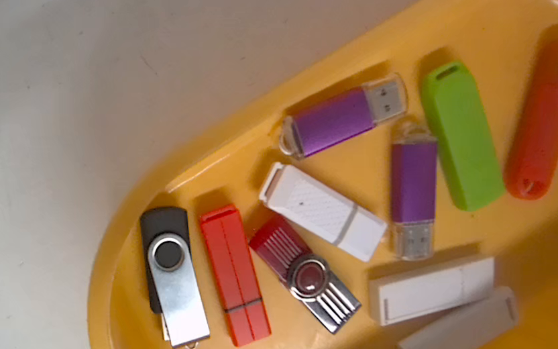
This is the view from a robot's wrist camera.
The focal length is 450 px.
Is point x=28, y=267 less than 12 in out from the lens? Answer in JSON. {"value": true}
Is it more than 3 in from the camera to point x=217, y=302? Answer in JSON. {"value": true}
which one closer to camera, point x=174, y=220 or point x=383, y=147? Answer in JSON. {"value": "point x=174, y=220"}
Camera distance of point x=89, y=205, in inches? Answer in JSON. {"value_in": 6.5}
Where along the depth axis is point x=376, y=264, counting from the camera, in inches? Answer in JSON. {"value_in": 8.4}
